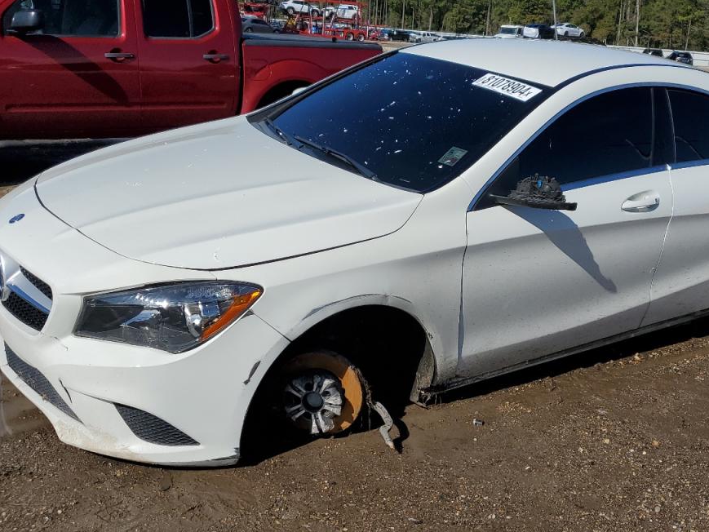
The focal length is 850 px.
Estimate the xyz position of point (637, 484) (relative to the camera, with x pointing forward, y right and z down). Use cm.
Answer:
(342, 117, 90)

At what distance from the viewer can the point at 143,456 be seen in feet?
10.1

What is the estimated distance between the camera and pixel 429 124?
3.93 meters

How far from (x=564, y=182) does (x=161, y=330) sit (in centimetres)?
191

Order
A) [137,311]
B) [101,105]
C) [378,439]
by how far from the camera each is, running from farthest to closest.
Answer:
[101,105] > [378,439] > [137,311]

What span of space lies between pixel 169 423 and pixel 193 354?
0.28 metres

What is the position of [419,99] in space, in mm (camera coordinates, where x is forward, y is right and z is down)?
(4161, 323, -824)

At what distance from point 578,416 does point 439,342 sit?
0.90m

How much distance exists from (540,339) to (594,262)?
1.44ft

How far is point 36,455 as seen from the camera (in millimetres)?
3345

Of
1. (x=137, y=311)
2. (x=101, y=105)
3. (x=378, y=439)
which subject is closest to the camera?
(x=137, y=311)

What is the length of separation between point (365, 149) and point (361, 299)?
0.96 metres

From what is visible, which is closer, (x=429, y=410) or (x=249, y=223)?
(x=249, y=223)

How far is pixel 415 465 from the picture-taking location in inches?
135

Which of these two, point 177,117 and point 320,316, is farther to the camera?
point 177,117

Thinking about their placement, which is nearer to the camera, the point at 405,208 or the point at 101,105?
the point at 405,208

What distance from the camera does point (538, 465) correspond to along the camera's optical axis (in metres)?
3.51

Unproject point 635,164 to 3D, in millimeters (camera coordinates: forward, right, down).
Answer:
(4058, 1379, -498)

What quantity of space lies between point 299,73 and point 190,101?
1.02 metres

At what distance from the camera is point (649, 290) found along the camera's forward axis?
165 inches

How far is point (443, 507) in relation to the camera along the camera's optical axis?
3.18m

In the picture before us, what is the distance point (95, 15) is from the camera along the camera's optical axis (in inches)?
286

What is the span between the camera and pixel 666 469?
11.6 feet
